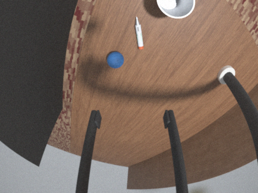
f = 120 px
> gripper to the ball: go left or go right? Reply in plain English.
Left for the ball.
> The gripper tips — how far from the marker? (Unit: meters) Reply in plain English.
Distance is 0.291 meters.
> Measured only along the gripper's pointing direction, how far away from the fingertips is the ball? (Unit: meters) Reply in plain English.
The ball is 0.256 meters ahead.
